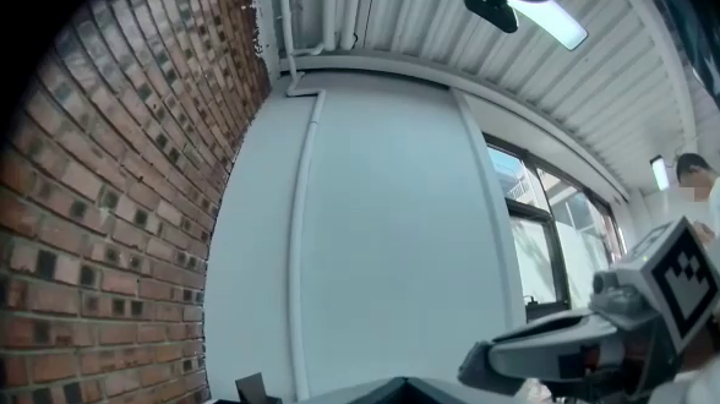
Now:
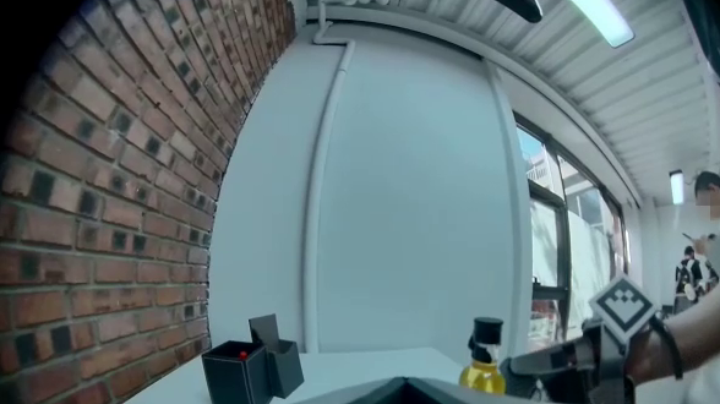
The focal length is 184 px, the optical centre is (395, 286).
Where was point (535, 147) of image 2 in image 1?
[514, 165]
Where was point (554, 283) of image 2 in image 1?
[552, 298]
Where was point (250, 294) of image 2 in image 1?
[242, 345]
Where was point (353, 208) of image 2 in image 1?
[332, 257]
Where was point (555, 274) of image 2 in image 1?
[552, 289]
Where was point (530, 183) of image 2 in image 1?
[510, 202]
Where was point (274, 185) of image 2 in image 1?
[257, 240]
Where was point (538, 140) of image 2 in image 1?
[515, 157]
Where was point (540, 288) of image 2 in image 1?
[537, 306]
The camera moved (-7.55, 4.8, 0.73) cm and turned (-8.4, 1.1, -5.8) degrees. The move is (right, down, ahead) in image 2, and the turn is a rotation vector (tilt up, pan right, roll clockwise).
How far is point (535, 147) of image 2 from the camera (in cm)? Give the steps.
Match in image 1: (514, 165)
Lens distortion: too large to triangulate
Estimated depth: about 121.5 cm
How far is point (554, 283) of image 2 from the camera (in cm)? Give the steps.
Match in image 1: (552, 298)
Lens distortion: too large to triangulate
Estimated depth: about 123.7 cm
